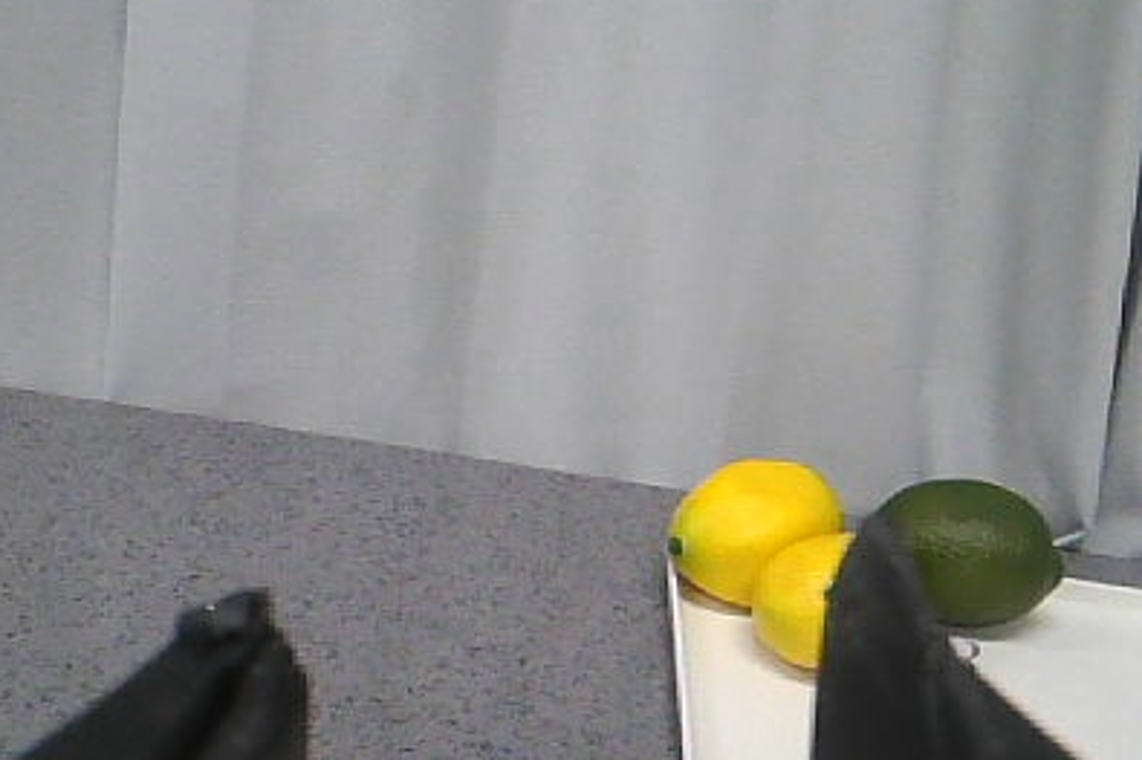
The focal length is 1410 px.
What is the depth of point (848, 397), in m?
0.748
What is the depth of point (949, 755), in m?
0.096
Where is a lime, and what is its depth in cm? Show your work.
Location: (978, 536)
Opposite edges: (941, 481), (1018, 616)
Size in the image = √((1018 - 941)² + (616 - 481)²) = 155 px
Real size ≈ 7.0 cm
Distance from the camera = focal length × real size / size in the image = 1410 × 7.0 / 155 = 63.7 cm
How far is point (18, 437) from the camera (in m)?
0.698
